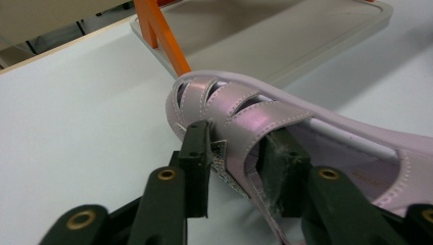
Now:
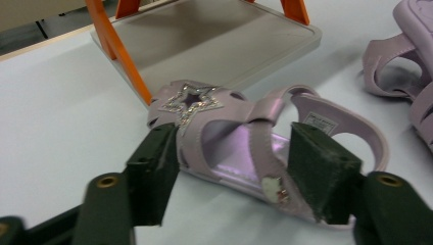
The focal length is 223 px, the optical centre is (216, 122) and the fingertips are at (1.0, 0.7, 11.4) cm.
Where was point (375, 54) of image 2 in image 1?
out of view
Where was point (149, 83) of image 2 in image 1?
[194, 70]
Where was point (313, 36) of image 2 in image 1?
[380, 13]
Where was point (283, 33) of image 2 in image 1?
[342, 12]
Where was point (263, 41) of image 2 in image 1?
[320, 22]
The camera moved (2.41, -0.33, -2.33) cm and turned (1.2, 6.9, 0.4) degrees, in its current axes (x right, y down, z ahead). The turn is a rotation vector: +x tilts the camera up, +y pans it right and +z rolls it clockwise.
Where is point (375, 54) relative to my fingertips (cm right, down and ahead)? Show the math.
In image 1: out of view, so can't triangulate
Depth by eye ~ 20.5 cm
Right of the camera ~ 14.8 cm
Down from the camera ~ -6.4 cm
From the fingertips = (right, down, depth) - fingertips = (14.8, -6.4, 20.5) - (1.0, 0.7, 11.4) = (13.8, -7.1, 9.1) cm
Between the fingers? no
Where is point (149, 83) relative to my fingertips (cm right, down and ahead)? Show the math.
In image 1: (194, 70)
Lens distortion: small
With the camera's turn undone = (194, 70) rotated by (-1.2, -6.9, -0.4) degrees = (166, 74)
Shift in x = 166 - 149 = 17 px
Pixels from centre = 166 - 216 = -50 px
Depth = (focal length * move right - pixels from centre * move ahead) / shift = (223 * 2.41 - (-50) * (-2.33)) / 17 = (537.43 - 116.5) / 17 = 420.93 / 17 = 24.8 cm
Right of the camera = (x - centre x) * depth / focal length = (149 - 216) * 24.8 / 223 = -7.5 cm
Down from the camera = (y - centre y) * depth / focal length = (83 - 122) * 24.8 / 223 = -4.3 cm
From the fingertips = (right, down, depth) - fingertips = (-7.5, -4.3, 24.8) - (1.0, 0.7, 11.4) = (-8.5, -5.0, 13.4) cm
Between the fingers? no
